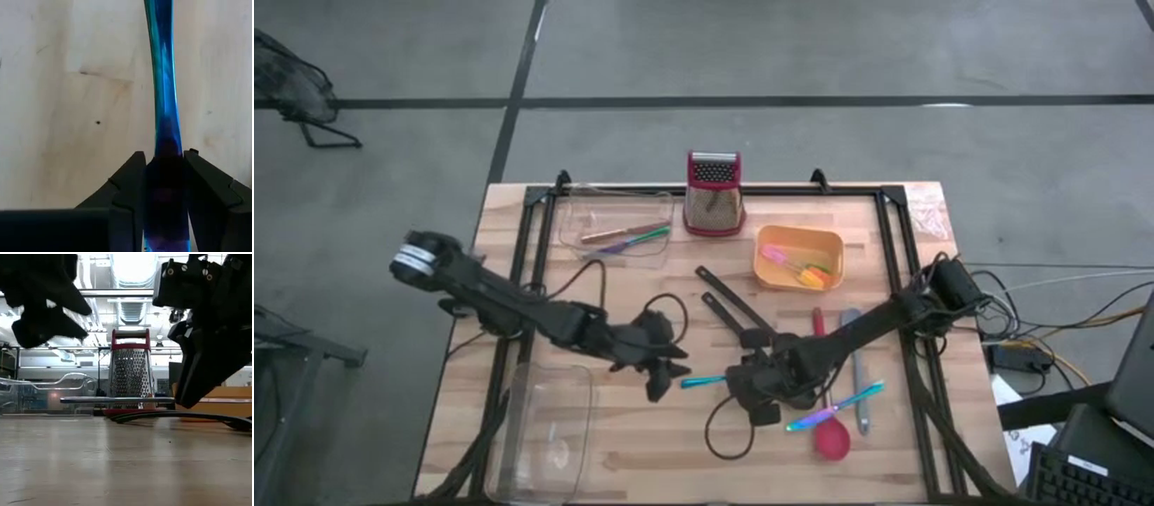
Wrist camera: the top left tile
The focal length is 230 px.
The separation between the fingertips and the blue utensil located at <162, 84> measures 0.04 m.
